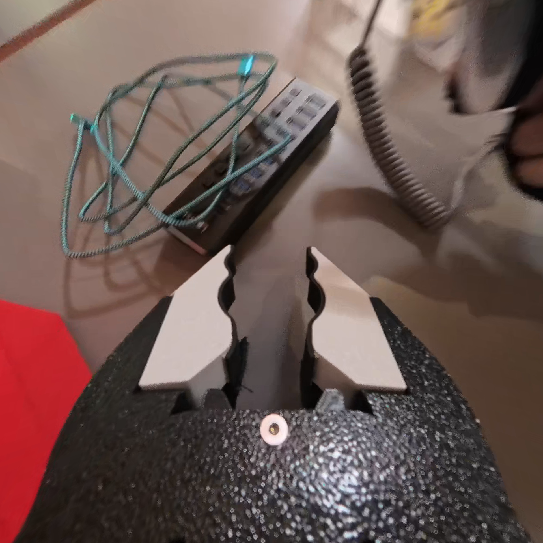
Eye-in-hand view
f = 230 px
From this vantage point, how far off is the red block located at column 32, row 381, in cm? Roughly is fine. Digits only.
11
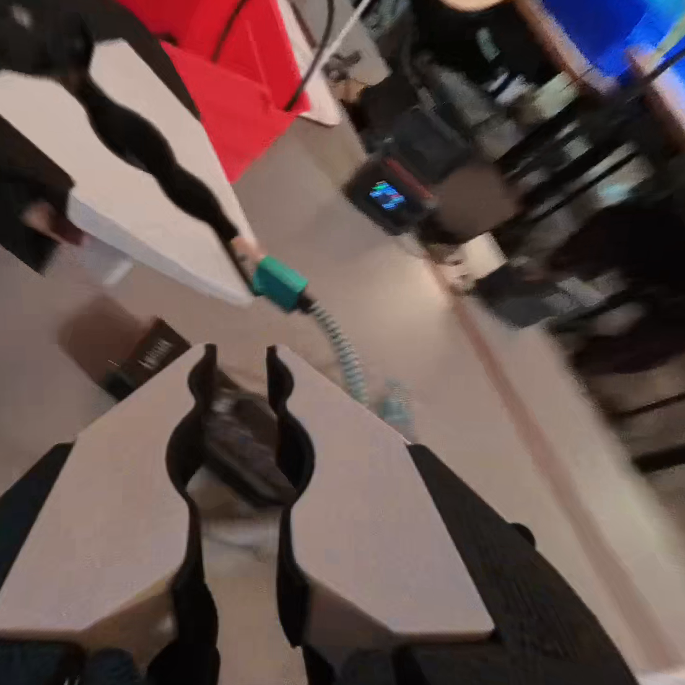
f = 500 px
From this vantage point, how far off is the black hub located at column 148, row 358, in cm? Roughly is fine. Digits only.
26
